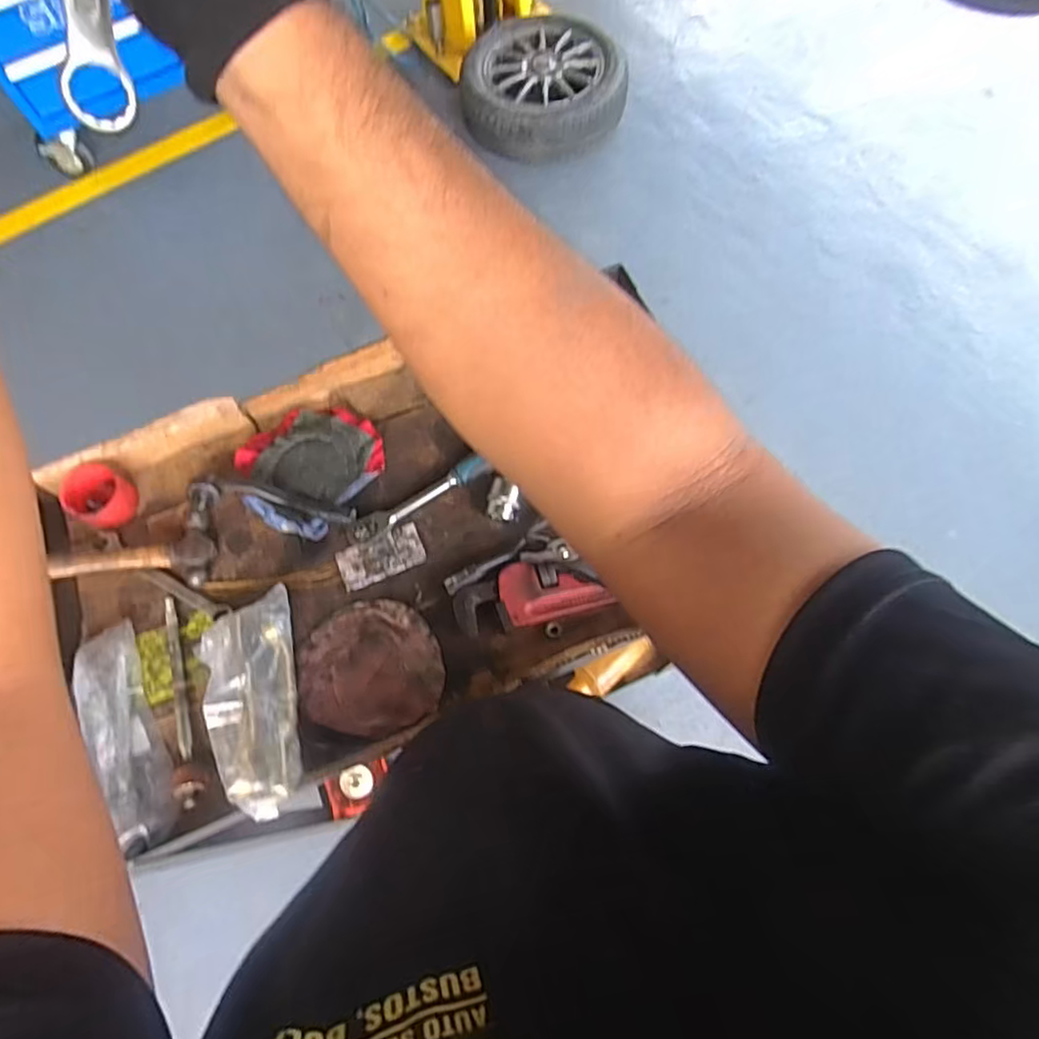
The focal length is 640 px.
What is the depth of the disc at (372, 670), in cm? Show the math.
Opposite edges: (298, 670), (445, 670)
True size ≈ 15.9 cm
Apparent size = 445 − 298 = 147 px
Distance from the camera = focal length × true size ÷ apparent size = 640 × 15.9 ÷ 147 = 69.2 cm
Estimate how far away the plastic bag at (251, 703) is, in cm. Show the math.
Opposite edges: (243, 606), (260, 822)
True size ≈ 22.2 cm
Apparent size = √((260 − 243)² + (822 − 606)²) = 217 px
Distance from the camera = focal length × true size ÷ apparent size = 640 × 22.2 ÷ 217 = 65.5 cm
